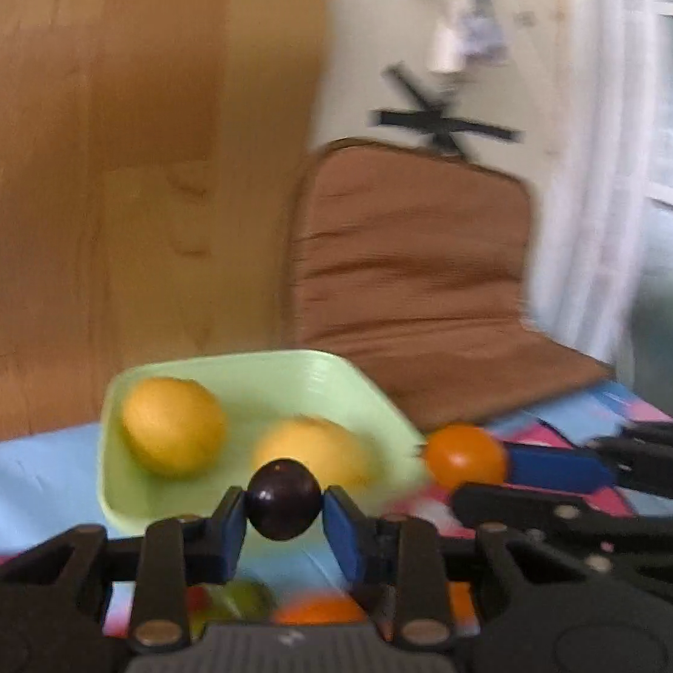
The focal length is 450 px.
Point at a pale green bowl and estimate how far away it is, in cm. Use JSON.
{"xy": [265, 387], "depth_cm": 34.5}
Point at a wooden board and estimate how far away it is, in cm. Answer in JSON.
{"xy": [45, 179], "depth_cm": 26.8}
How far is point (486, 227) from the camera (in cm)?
47.7
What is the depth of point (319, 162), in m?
0.36
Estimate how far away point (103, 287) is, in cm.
34.3
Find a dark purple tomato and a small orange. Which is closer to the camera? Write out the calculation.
Dark purple tomato: at (285, 499), depth ≈ 14.4 cm
Small orange: at (460, 453), depth ≈ 16.8 cm
Depths: 14.4 < 16.8
Answer: dark purple tomato
